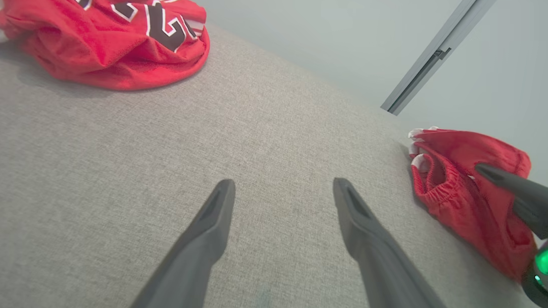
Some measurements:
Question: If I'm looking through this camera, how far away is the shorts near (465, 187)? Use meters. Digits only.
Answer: 0.24

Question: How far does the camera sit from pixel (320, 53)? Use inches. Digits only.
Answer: 27

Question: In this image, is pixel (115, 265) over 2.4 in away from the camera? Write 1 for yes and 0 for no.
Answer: 1

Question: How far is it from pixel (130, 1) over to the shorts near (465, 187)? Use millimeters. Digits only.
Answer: 364

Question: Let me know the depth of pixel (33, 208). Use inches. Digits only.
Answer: 5

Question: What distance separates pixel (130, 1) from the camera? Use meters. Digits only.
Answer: 0.23

